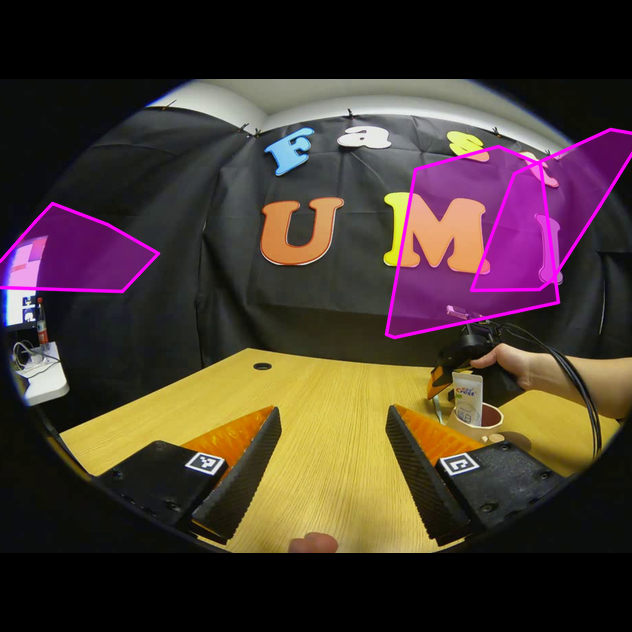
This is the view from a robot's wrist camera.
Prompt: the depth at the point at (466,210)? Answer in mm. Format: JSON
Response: {"value_mm": 513}

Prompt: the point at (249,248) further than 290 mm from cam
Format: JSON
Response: {"value": true}

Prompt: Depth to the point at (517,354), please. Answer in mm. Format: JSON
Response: {"value_mm": 193}

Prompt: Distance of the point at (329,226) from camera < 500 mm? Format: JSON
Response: {"value": false}

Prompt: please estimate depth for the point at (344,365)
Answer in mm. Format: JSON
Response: {"value_mm": 615}

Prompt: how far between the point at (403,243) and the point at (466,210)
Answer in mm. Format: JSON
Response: {"value_mm": 279}

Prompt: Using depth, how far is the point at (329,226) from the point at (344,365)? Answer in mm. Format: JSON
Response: {"value_mm": 500}

